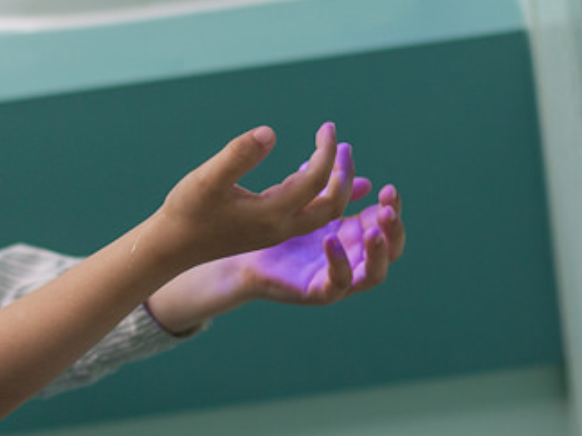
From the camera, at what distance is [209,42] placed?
3.40ft

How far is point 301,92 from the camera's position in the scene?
101 cm

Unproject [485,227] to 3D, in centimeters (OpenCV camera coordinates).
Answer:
(12, 1, 106)

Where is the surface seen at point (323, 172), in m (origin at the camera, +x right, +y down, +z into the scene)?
(0.01, -0.02, 0.62)

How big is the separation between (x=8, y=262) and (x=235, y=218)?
245mm

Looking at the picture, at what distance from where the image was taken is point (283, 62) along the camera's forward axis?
1002 mm

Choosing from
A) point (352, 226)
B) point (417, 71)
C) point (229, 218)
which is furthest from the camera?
point (417, 71)

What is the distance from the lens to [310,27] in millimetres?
1033

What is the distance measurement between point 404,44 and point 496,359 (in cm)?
20

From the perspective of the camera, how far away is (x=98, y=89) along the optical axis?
1.00m

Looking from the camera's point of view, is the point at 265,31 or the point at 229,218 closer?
the point at 229,218

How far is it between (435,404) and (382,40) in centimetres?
22

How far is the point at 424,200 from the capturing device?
1.05m

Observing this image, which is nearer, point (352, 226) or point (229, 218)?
point (229, 218)

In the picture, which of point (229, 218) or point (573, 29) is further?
point (573, 29)

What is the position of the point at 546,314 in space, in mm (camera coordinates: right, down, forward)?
(162, 61, 1066)

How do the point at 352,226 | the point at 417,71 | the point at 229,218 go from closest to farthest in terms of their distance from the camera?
the point at 229,218 < the point at 352,226 < the point at 417,71

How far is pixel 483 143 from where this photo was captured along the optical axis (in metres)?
1.04

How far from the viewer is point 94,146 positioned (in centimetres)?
102

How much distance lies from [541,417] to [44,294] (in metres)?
0.44

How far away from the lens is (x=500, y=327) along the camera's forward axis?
3.51 feet

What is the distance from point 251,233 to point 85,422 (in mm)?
248

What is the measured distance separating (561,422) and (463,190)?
0.53 ft
